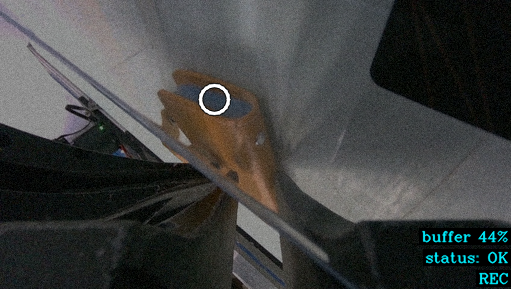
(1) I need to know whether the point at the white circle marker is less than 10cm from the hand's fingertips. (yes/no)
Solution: yes
